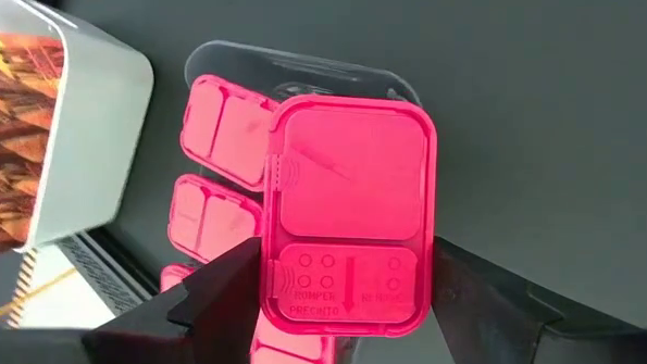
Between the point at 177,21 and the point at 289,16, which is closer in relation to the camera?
the point at 289,16

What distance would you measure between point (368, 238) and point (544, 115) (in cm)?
16.2

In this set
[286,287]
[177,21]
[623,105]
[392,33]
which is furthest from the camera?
[177,21]

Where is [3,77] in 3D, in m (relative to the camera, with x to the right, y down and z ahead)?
(-0.234, -0.076, 0.253)

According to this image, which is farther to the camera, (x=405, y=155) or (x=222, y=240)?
(x=222, y=240)

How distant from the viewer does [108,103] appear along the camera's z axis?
28.2 centimetres

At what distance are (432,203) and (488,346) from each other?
3.7cm

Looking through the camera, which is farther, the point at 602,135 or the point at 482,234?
the point at 482,234

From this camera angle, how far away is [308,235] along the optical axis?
92 mm

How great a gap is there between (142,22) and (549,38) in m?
0.318

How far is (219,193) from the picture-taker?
0.622ft

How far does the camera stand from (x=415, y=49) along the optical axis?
223mm

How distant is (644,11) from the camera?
0.579 ft

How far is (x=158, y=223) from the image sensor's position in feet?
1.101

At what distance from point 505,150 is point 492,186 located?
22mm

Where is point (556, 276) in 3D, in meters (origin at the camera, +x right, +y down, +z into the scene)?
(0.135, 0.055, 0.204)

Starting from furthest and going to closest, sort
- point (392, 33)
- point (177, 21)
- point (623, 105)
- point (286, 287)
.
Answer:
point (177, 21)
point (392, 33)
point (623, 105)
point (286, 287)

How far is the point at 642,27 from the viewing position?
0.177 metres

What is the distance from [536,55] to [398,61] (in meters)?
0.077

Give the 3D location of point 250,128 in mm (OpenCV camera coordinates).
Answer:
(-35, -25, 168)

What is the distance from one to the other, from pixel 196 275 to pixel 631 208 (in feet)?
0.723

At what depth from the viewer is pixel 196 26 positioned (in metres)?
0.292

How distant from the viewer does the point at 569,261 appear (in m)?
0.200
